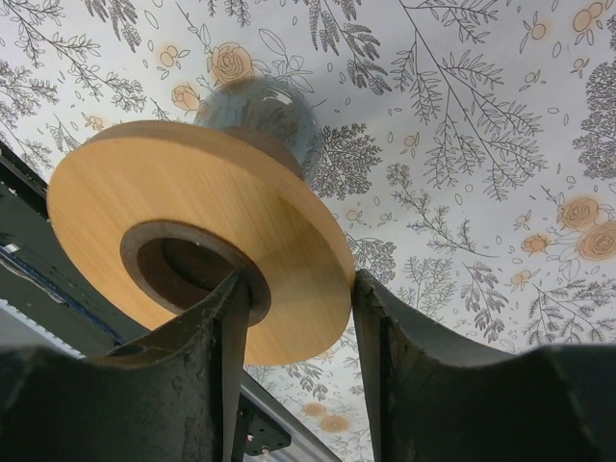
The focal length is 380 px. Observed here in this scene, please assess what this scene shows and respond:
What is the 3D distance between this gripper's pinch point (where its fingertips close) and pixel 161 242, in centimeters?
5.8

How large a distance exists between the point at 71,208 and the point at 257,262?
0.223ft

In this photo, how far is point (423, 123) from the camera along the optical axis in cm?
26.0

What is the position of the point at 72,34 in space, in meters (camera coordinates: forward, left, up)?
(0.235, 0.147, 0.125)

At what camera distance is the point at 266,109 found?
25.6cm

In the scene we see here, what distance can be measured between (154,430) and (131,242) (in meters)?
0.089

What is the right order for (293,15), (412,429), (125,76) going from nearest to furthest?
1. (412,429)
2. (293,15)
3. (125,76)

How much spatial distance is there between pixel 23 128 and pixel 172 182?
0.234 metres

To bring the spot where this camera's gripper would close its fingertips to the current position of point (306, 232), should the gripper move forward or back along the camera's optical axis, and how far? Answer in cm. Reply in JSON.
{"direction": "back", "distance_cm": 3.1}

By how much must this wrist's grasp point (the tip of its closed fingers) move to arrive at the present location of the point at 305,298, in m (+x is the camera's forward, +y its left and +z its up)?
(-0.010, -0.002, -0.007)

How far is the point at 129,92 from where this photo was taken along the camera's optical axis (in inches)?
9.99

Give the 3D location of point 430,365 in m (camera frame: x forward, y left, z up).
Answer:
(0.063, -0.021, -0.022)

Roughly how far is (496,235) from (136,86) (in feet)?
0.965

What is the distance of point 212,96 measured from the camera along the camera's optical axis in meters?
0.254

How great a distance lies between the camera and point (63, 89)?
0.254 metres

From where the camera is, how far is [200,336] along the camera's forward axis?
0.084 meters

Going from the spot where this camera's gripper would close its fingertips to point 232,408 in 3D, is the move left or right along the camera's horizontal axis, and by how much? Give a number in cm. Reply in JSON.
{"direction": "left", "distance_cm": 2.1}

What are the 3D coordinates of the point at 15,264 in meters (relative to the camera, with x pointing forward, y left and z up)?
(0.335, 0.261, -0.029)

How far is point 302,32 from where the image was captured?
231 millimetres

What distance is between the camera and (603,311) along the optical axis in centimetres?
35.3

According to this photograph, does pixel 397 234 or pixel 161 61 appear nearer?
pixel 161 61

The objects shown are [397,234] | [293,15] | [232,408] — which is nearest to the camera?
[232,408]

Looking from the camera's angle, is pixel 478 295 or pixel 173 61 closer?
pixel 173 61

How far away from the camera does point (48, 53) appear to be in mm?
241

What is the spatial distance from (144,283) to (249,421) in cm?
36.8

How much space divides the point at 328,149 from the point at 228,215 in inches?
6.59

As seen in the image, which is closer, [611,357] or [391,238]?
[611,357]
